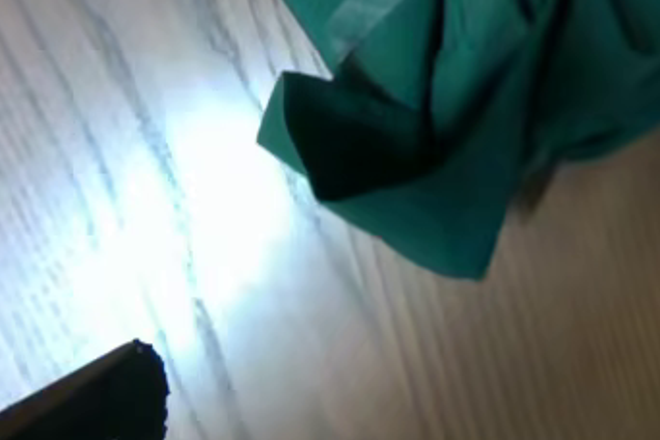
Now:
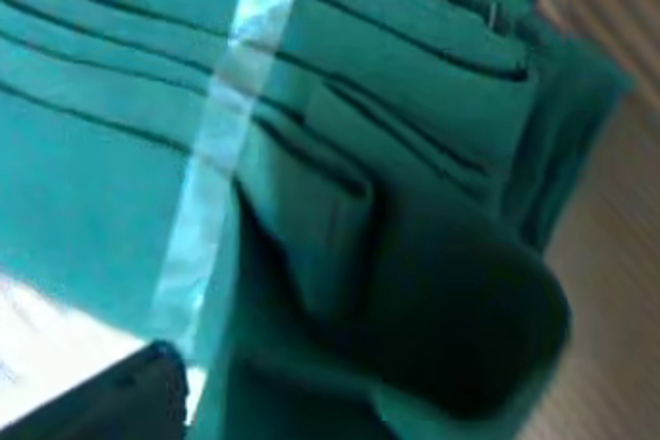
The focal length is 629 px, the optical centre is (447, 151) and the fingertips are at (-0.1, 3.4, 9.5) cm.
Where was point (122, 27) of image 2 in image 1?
out of view
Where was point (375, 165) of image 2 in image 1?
[556, 4]
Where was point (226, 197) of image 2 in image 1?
out of view
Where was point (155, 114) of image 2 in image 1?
out of view
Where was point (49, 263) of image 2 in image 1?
out of view
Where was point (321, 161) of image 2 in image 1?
out of view
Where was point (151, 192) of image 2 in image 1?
out of view
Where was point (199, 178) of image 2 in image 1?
out of view
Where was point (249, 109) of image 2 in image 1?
out of view
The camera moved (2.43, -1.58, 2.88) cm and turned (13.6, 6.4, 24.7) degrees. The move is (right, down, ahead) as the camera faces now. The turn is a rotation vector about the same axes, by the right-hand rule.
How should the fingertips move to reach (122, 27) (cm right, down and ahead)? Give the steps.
Same point in image 1: out of view, so can't triangulate
Estimated depth ≈ 15.9 cm
Right of the camera = (x − centre x) × depth / focal length = (122 − 447) × 15.9 / 629 = -8.2 cm
Down from the camera = (y − centre y) × depth / focal length = (27 − 151) × 15.9 / 629 = -3.1 cm
Offset = (right, down, depth) − fingertips = (-8.2, -3.1, 15.9) − (-0.1, 3.4, 9.5) = (-8.1, -6.5, 6.4) cm
If I closed now, would that point be between the fingertips? no
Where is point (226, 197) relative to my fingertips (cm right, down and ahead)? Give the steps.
Same point in image 1: out of view, so can't triangulate
Estimated depth ≈ 16.5 cm
Right of the camera = (x − centre x) × depth / focal length = (226 − 447) × 16.5 / 629 = -5.8 cm
Down from the camera = (y − centre y) × depth / focal length = (197 − 151) × 16.5 / 629 = 1.2 cm
Offset = (right, down, depth) − fingertips = (-5.8, 1.2, 16.5) − (-0.1, 3.4, 9.5) = (-5.7, -2.2, 7.0) cm
If I closed now, would that point be between the fingertips? no
